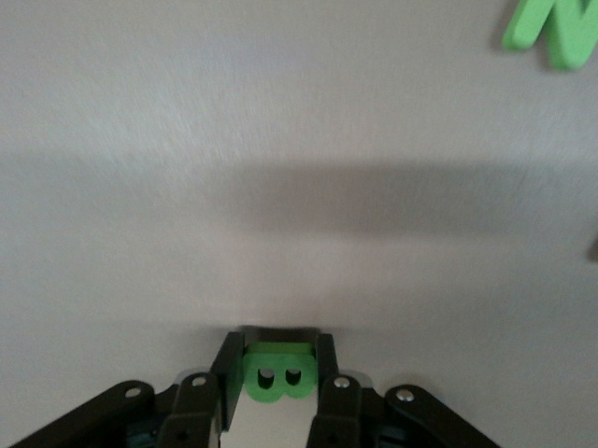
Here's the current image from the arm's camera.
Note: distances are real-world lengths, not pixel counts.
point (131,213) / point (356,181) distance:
0.094 meters
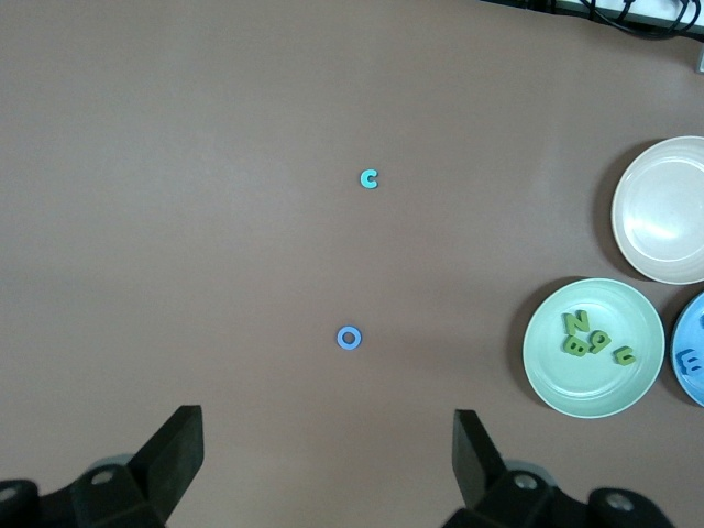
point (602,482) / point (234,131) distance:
0.730 meters
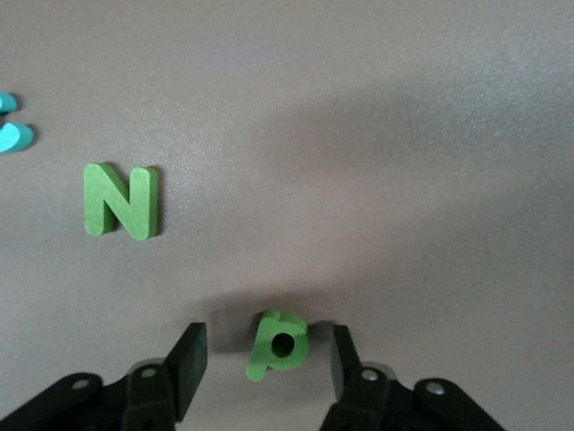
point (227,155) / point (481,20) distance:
0.113 meters
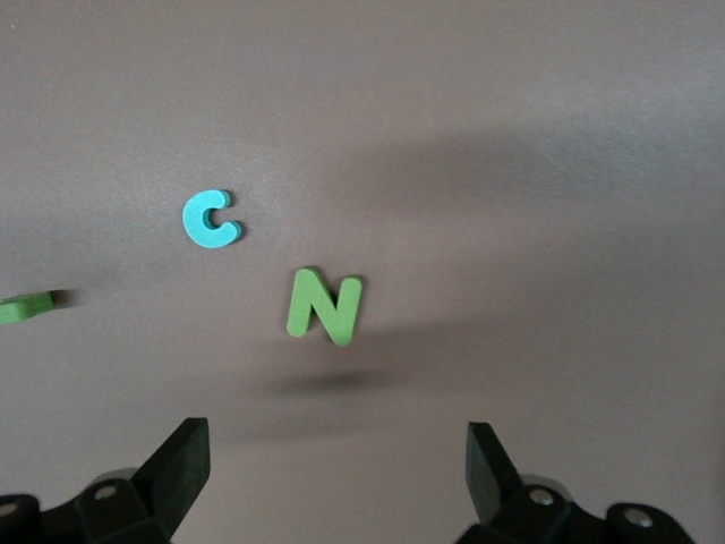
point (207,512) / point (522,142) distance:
0.237 meters
